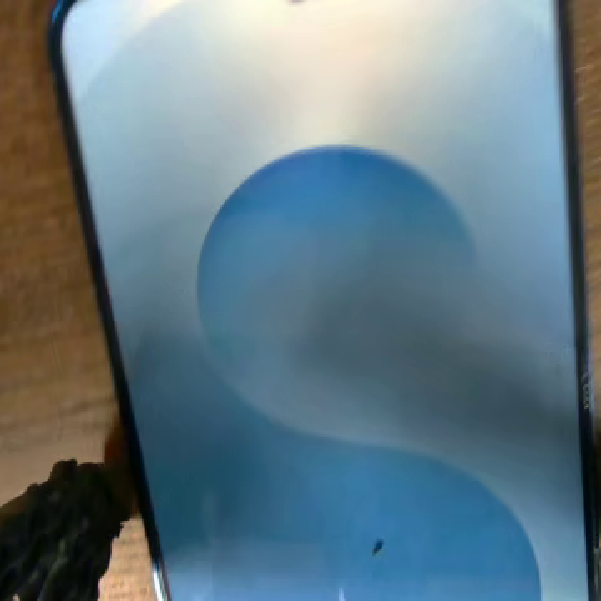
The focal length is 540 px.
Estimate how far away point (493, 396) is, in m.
0.097
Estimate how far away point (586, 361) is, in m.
0.096
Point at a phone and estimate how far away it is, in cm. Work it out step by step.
Pixel: (323, 142)
Edges: (101, 309), (583, 288)
Size in the image = sqrt((583 - 101)**2 + (309 - 288)**2) = 482 px
True size ~ 8.4 cm
Distance from the camera = focal length * true size / size in the image = 540 * 8.4 / 482 = 9.4 cm
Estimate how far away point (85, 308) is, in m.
0.095
